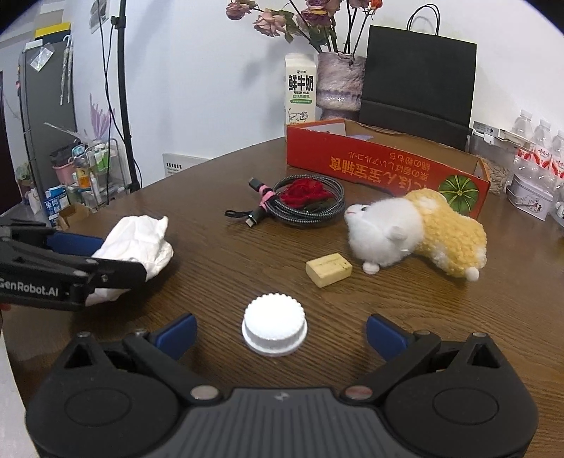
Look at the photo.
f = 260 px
the small wooden block longest visible dimension (centimeters): 3.4
the wooden table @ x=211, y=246 / the small wooden block @ x=328, y=269 distance (centimeters): 11.0
camera range to the plush sheep (centimeters): 19.4
more distant of the white ribbed bottle cap / the small wooden block: small wooden block
the wooden table camera depth (centimeters): 23.6
